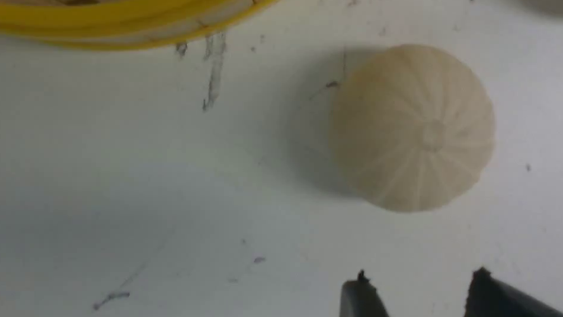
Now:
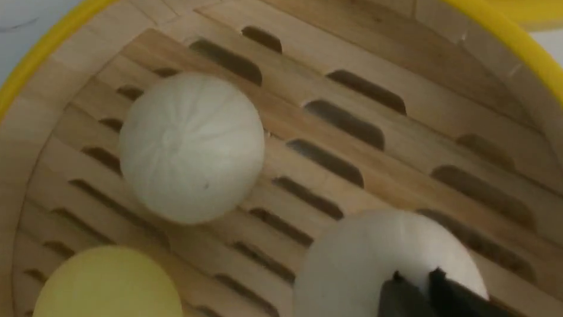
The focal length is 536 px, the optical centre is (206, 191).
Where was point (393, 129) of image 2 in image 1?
out of view
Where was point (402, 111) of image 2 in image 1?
out of view
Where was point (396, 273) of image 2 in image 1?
on the gripper
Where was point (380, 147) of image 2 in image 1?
out of view
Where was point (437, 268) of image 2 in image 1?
on the gripper
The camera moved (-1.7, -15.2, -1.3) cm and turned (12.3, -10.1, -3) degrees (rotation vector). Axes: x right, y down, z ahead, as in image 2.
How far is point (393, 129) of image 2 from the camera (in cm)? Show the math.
In image 1: out of view, so can't triangulate
Depth ≈ 19.0 cm
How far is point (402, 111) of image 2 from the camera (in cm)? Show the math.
In image 1: out of view, so can't triangulate
Depth ≈ 19.2 cm
